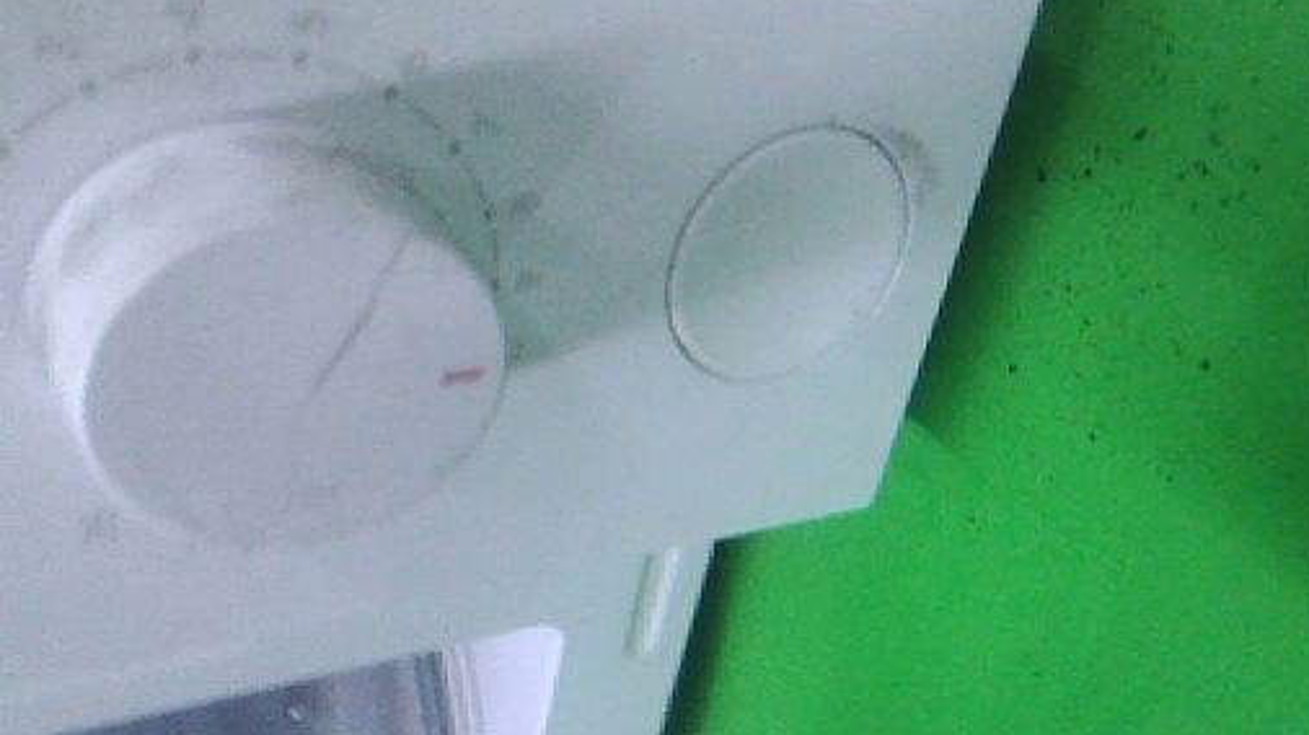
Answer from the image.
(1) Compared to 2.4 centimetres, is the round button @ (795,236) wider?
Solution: Yes.
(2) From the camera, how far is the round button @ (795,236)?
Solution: 15.6 centimetres.
